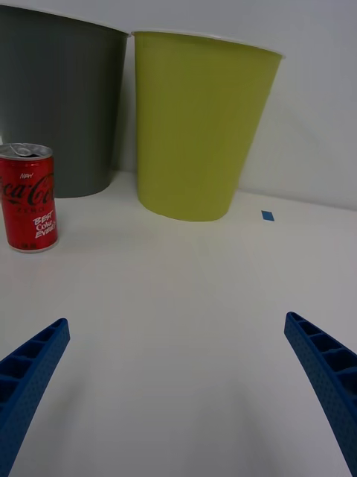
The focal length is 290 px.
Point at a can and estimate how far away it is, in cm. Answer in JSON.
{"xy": [29, 196], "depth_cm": 28.0}
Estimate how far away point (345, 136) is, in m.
0.51
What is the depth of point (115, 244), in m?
0.35
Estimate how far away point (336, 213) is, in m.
0.56
